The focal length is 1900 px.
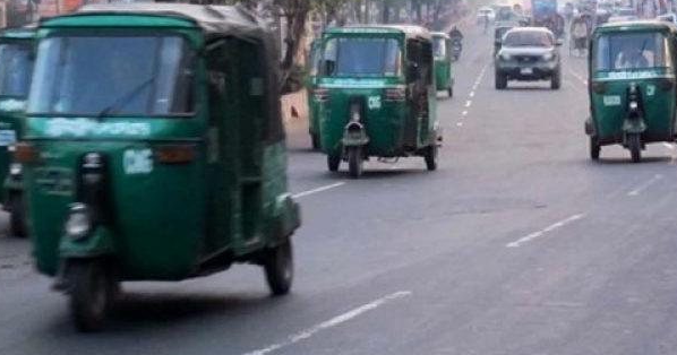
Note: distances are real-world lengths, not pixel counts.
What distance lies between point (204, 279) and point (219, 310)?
2010 mm

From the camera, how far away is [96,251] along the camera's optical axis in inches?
483

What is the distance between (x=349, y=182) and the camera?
27.3 m

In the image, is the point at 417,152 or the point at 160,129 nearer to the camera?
the point at 160,129

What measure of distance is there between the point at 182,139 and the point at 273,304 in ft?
6.76

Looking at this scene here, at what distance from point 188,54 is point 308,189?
43.5ft

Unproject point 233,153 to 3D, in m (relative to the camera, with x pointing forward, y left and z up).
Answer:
(13.26, 0.73, 0.17)

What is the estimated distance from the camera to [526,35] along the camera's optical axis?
61.8 m

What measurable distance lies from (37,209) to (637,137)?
60.9ft

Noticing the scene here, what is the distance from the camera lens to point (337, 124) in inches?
1104

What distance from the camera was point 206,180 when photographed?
12684mm

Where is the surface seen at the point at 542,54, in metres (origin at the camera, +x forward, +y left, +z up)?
(61.73, -6.62, 3.98)

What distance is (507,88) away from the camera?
63.5 meters

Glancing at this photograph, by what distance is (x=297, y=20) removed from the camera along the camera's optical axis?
1917 inches

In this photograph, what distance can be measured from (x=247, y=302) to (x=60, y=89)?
2.37 m

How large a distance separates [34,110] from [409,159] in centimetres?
2031

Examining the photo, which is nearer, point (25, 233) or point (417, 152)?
point (25, 233)

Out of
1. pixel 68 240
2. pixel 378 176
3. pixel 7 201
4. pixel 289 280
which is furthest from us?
pixel 378 176

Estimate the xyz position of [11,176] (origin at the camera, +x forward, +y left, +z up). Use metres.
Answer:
(19.47, 3.34, 0.01)

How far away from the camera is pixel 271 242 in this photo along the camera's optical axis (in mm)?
14184

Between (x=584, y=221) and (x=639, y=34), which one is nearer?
(x=584, y=221)

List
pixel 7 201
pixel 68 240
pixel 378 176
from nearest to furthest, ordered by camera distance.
1. pixel 68 240
2. pixel 7 201
3. pixel 378 176

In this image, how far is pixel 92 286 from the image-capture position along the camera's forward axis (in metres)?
12.4
